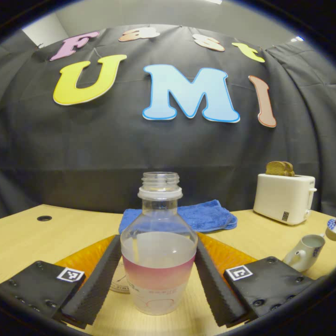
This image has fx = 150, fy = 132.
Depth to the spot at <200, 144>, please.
47.8 centimeters
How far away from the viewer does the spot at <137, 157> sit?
45.5 centimeters
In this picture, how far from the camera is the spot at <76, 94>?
40.9 centimeters
